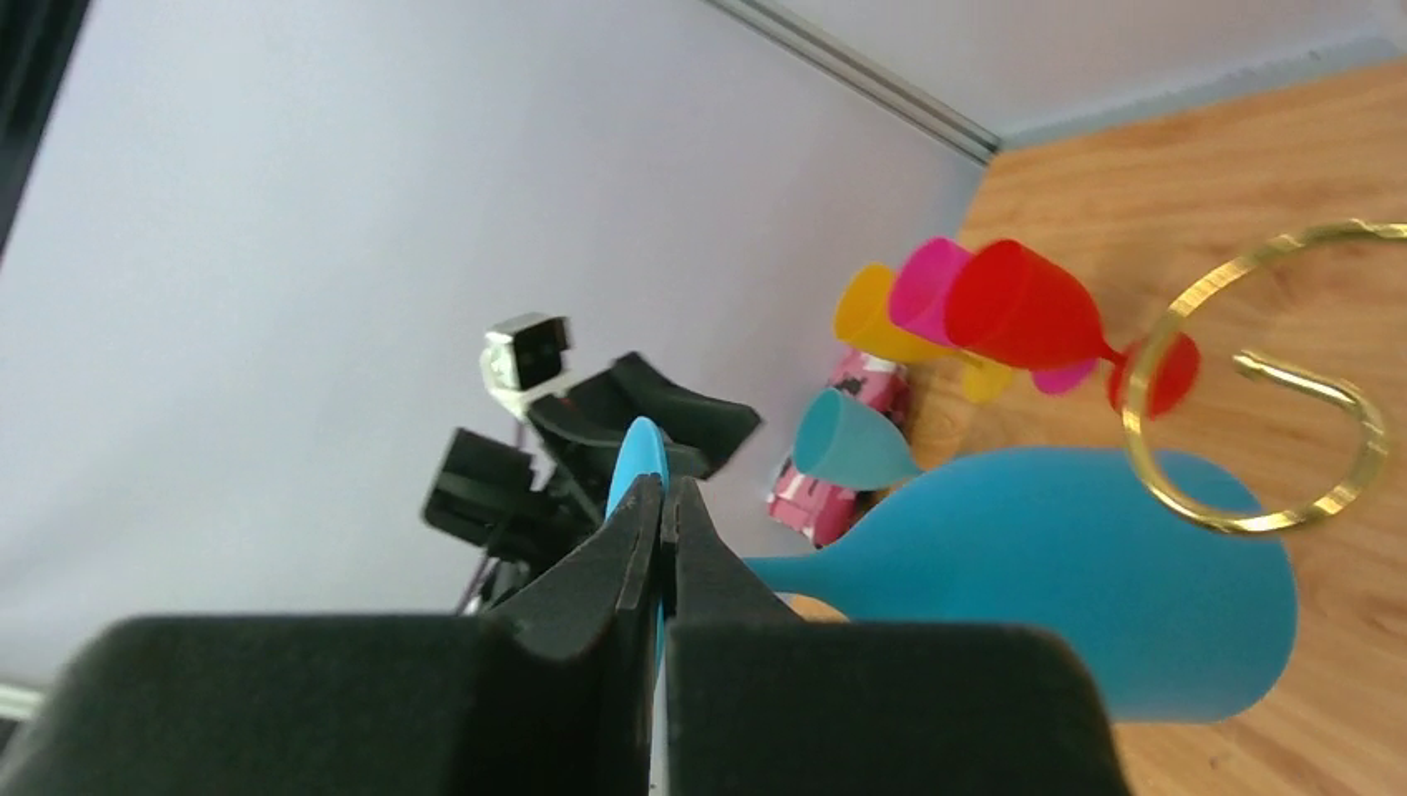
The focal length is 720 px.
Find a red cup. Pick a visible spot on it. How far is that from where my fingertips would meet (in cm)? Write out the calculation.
Where the fingertips would meet: at (668, 488), depth ≈ 14.9 cm
Red cup: at (1022, 314), depth ≈ 46.8 cm
Forward = object depth - fingertip depth = 46.8 - 14.9 = 31.9 cm
Right of the fingertips ≈ 22.0 cm
Down from the fingertips ≈ -7.2 cm
Straight-line distance = sqrt(forward^2 + right^2 + down^2) = sqrt(31.9^2 + 22.0^2 + (-7.2)^2) = 39.4 cm
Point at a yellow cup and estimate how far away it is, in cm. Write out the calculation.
Position in the image: (861, 324)
Edges: (848, 284), (909, 363)
Size in the image = sqrt((909 - 848)^2 + (363 - 284)^2) = 100 px
Actual size ≈ 9.7 cm
Depth = focal length * actual size / size in the image = 720 * 9.7 / 100 = 69.8 cm
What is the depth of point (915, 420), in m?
0.812
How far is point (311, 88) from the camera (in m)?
0.737
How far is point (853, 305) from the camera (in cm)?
69.9
